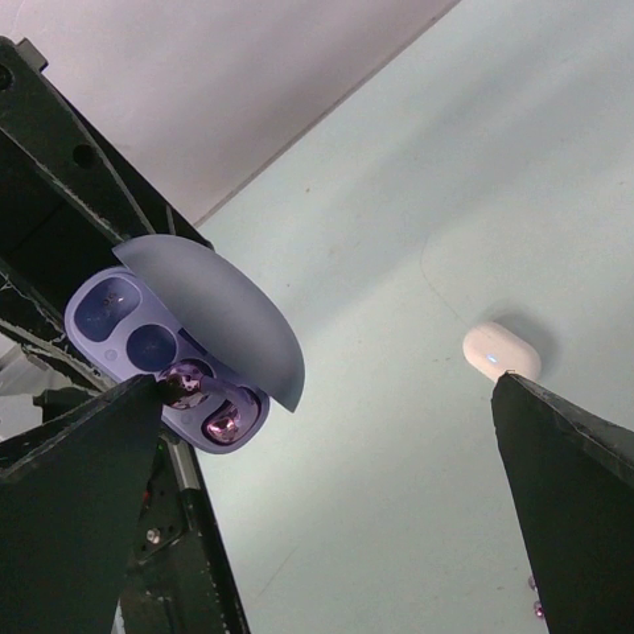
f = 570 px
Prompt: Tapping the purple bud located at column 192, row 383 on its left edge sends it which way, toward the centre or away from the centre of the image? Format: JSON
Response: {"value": "toward the centre"}

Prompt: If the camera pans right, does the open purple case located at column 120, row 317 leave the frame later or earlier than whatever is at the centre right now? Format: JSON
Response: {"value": "earlier"}

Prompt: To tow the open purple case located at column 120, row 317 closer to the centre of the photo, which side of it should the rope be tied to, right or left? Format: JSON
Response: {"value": "right"}

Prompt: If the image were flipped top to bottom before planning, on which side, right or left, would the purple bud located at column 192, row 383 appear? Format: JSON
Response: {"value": "left"}

